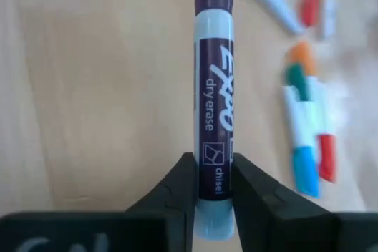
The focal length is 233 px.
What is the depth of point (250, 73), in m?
0.178
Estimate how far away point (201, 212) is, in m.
0.096
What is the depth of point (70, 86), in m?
0.112
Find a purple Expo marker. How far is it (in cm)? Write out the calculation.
Pixel: (213, 107)
Opposite edges: (194, 120), (233, 120)
Span in the image = 233 - 194 = 39 px
Real span ≈ 1.6 cm
Depth = focal length * real span / span in the image = 233 * 1.6 / 39 = 9.6 cm
